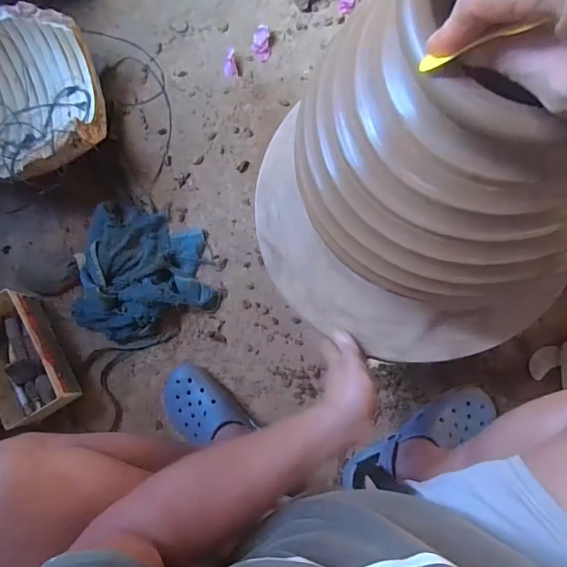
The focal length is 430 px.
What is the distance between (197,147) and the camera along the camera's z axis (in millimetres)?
890

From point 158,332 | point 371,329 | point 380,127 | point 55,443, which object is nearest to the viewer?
point 380,127

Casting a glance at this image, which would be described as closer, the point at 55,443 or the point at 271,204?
the point at 55,443

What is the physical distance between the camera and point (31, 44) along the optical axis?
0.834m

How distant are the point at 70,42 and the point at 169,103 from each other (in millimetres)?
204

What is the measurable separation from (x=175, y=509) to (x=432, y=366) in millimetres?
563

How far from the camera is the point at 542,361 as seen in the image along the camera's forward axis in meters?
0.800

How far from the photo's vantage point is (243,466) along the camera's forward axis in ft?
1.292

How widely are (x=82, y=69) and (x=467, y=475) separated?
0.932 m

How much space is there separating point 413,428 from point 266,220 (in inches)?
16.92

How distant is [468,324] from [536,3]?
416 mm

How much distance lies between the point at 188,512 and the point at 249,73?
848 mm

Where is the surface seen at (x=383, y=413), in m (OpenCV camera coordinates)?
(0.179, 0.241, 0.786)

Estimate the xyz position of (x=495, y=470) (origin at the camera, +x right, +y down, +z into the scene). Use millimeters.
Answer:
(211, 191, 441)

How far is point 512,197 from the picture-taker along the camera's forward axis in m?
0.306

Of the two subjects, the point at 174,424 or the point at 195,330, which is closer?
the point at 174,424

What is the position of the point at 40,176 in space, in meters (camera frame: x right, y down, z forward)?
(-0.433, -0.188, 0.736)

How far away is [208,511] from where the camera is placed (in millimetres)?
355

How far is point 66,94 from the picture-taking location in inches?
34.02

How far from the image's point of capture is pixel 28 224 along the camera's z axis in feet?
2.856

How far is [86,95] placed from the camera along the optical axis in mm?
848

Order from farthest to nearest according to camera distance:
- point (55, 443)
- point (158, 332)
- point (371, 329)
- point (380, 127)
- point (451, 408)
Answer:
point (158, 332) → point (451, 408) → point (371, 329) → point (55, 443) → point (380, 127)

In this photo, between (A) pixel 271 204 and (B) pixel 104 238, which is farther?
(B) pixel 104 238
